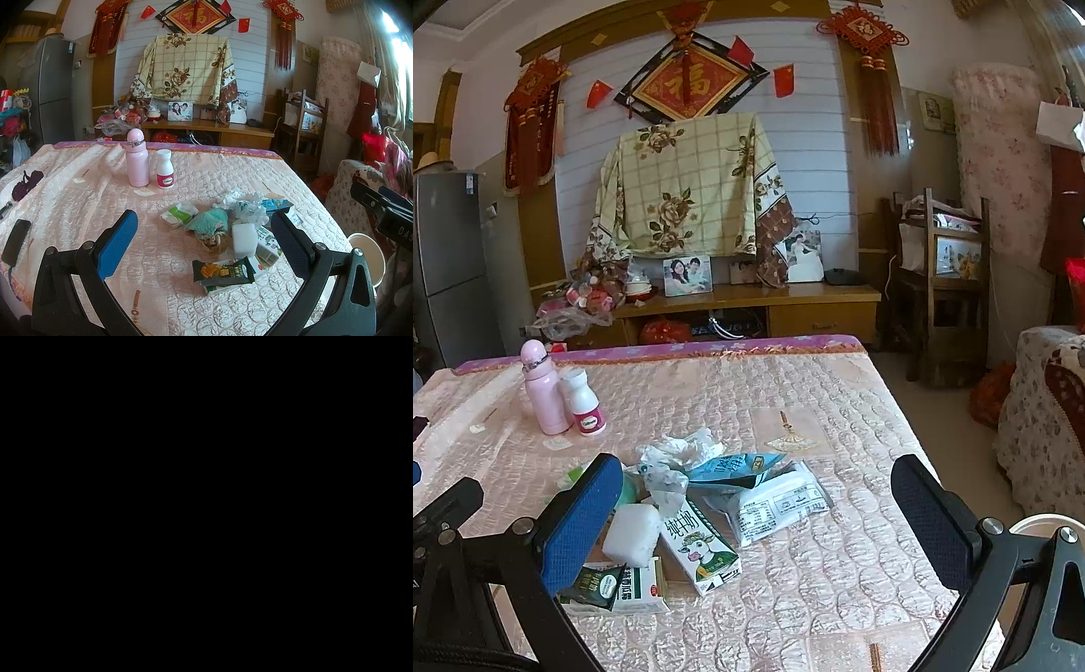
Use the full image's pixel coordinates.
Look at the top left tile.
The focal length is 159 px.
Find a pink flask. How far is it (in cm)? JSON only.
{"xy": [137, 157], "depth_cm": 40.6}
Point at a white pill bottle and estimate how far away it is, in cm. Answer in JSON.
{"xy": [164, 169], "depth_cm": 42.8}
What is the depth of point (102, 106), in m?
1.529
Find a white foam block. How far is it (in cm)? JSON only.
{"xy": [244, 239], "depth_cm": 24.0}
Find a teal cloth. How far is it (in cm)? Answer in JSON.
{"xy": [209, 219], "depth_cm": 25.1}
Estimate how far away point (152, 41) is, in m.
1.167
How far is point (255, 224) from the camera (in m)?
0.276
